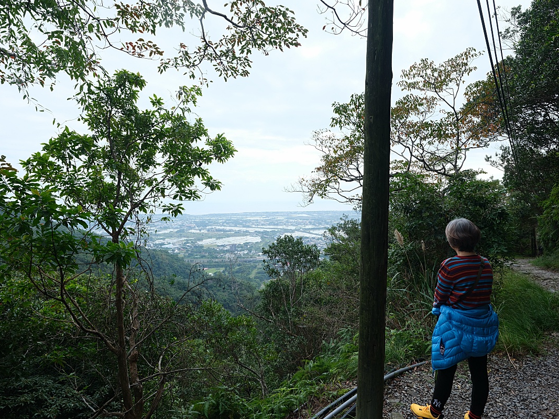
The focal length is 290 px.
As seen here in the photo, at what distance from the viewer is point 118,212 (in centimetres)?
349

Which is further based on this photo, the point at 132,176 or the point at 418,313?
the point at 132,176

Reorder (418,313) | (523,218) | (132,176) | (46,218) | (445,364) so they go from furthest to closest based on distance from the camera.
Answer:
(523,218) > (132,176) > (418,313) > (46,218) > (445,364)

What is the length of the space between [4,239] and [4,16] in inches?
102

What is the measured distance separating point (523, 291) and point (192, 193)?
5552 mm

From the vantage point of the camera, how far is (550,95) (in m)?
7.00

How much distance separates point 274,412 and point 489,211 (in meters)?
3.93

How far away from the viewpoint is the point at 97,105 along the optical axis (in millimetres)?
4498

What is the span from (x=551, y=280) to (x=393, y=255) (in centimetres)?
627

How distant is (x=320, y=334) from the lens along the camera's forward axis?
25.0 ft

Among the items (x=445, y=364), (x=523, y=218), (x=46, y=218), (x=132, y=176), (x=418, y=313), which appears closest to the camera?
(x=445, y=364)

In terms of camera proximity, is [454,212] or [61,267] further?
[454,212]

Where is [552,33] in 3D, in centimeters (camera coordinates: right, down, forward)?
(477, -306, 477)

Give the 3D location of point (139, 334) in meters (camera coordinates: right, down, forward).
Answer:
(-2.76, 2.48, 5.80)

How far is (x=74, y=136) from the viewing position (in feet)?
13.8

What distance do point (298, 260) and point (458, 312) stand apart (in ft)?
29.8

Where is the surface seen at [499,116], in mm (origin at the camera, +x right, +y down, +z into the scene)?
(6888, -2917, 8635)

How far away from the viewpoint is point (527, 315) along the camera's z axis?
3.78m

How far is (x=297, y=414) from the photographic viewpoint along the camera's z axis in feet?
9.10

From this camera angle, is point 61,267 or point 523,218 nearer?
point 61,267

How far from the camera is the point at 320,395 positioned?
279cm

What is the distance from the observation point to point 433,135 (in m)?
9.75

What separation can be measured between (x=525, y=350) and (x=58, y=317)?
6.80 meters
